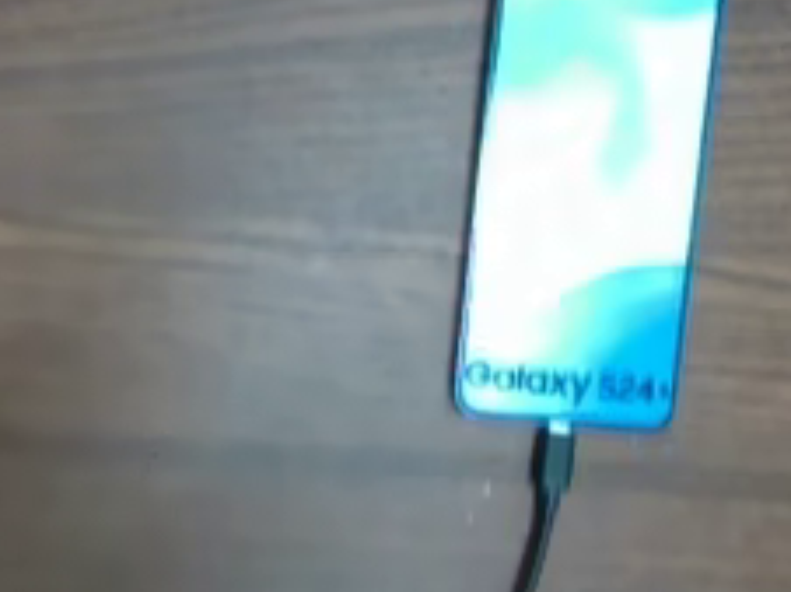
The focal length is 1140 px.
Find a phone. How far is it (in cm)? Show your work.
Pixel: (610, 8)
Opposite edges: (478, 171), (697, 196)
Size in the image = sqrt((697 - 478)^2 + (196 - 171)^2) = 220 px
Real size ≈ 7.4 cm
Depth = focal length * real size / size in the image = 1140 * 7.4 / 220 = 38.3 cm
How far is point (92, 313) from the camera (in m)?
0.378
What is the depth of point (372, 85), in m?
0.377
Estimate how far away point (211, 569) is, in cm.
38.7
